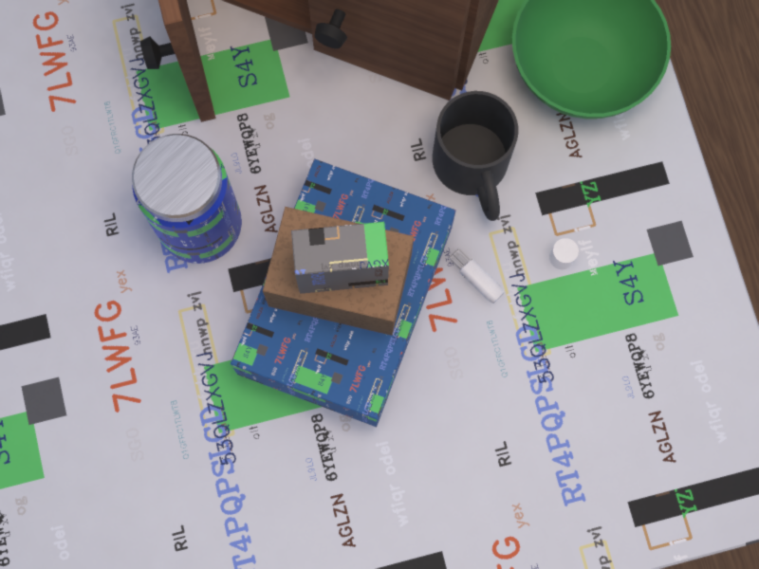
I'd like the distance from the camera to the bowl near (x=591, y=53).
114.6 cm.
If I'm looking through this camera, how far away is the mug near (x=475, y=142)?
112.6 cm.
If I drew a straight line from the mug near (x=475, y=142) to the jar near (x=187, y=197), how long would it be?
29.1 cm.
